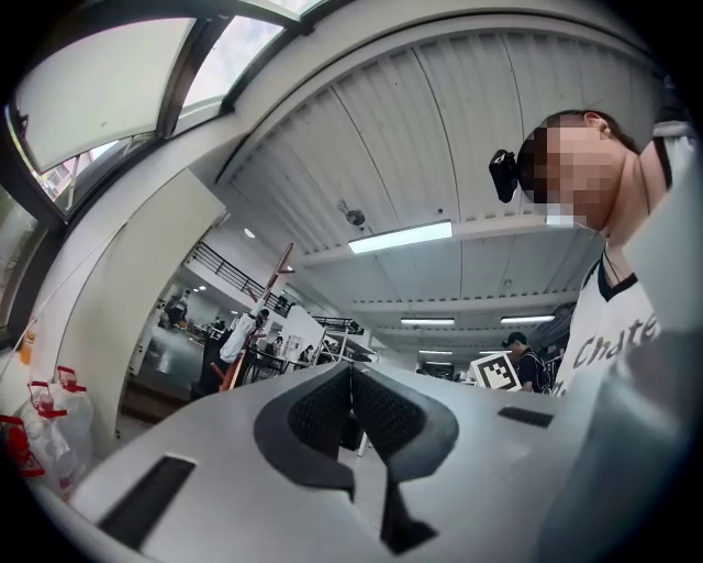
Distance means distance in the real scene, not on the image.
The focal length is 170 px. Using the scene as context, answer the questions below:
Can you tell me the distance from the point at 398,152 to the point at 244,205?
7.479ft

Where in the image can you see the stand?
(268,294)

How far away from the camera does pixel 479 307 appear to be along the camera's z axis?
2854 mm

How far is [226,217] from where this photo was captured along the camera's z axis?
5.197 metres

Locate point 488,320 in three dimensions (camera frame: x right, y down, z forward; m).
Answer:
(3.527, 0.957, 3.476)

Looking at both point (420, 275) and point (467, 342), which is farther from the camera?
point (467, 342)

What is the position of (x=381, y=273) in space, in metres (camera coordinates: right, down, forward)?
(0.582, -0.183, 3.025)

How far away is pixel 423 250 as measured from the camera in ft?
7.516

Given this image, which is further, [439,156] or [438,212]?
[438,212]

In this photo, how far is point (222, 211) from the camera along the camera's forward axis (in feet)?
3.177

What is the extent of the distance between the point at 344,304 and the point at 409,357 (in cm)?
338.3

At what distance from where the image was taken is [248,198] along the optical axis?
7.188 ft

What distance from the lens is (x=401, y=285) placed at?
3.210 metres

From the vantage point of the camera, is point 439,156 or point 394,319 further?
point 394,319

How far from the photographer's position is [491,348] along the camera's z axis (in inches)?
178.20

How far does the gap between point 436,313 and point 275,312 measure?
22.948ft

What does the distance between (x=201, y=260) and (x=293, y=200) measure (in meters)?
5.930

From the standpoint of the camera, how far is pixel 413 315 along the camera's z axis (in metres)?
3.923
